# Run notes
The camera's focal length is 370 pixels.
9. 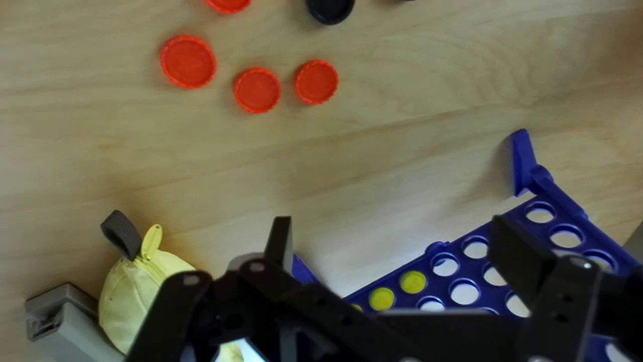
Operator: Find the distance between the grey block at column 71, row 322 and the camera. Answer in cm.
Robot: It's roughly 29.4 centimeters from the lens.
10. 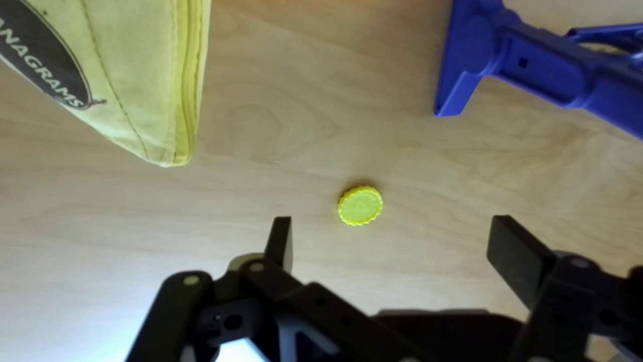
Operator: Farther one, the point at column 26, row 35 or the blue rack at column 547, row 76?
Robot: The farther one is the blue rack at column 547, row 76.
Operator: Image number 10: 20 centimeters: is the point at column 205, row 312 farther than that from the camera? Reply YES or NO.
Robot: NO
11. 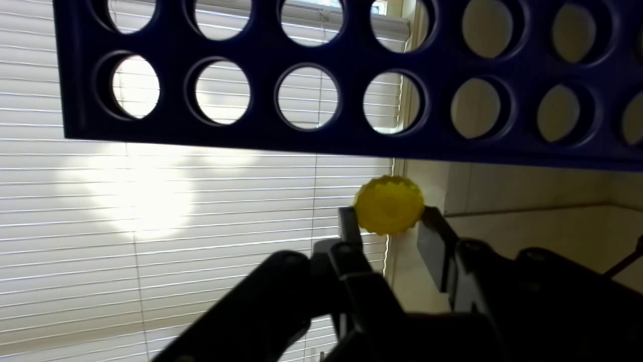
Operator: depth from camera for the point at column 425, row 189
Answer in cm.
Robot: Estimated at 79.5 centimeters.
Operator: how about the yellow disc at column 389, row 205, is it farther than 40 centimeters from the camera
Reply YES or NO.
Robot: NO
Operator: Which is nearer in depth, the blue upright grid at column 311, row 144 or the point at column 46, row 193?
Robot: The blue upright grid at column 311, row 144 is the nearer one.
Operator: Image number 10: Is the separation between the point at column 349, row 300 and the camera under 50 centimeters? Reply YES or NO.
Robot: YES
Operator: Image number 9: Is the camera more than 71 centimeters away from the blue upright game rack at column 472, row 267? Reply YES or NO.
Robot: NO
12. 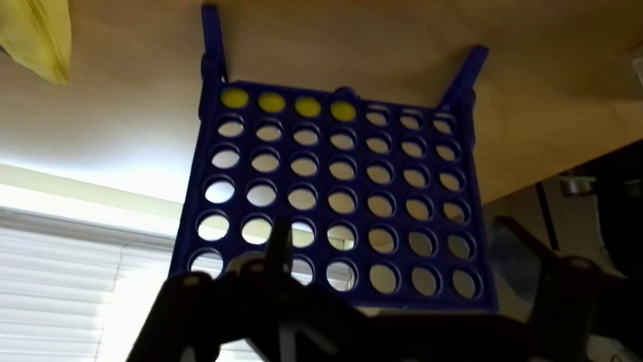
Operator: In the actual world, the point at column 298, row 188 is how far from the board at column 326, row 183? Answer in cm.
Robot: It's about 2.5 centimeters.
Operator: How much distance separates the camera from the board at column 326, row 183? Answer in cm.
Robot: That's 32.6 centimeters.
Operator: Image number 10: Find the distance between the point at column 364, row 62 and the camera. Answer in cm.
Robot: Around 20.0 centimeters.
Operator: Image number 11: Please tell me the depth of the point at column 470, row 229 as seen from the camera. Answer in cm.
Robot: That's 86.8 centimeters.
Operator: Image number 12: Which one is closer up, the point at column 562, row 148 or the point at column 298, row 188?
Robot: The point at column 298, row 188.
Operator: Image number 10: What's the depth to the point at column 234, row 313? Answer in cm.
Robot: About 11.2 centimeters.
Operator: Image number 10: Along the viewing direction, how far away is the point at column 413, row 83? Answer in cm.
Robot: It's 21.4 centimeters away.
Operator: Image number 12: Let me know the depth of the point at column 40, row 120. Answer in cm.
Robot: The depth is 50.0 centimeters.
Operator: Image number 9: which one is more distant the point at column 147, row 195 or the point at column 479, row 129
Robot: The point at column 479, row 129.
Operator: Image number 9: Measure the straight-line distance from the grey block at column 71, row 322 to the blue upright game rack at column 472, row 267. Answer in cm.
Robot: 34.7 centimeters
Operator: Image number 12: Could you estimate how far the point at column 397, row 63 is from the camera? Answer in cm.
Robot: 39.3 centimeters from the camera.
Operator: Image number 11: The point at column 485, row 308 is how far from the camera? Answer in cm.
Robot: It's about 9.0 centimeters away.
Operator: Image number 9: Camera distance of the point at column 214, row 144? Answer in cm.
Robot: 27.1 centimeters.
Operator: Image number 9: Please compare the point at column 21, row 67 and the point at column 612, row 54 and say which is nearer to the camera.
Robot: Pretty sure it's the point at column 21, row 67.
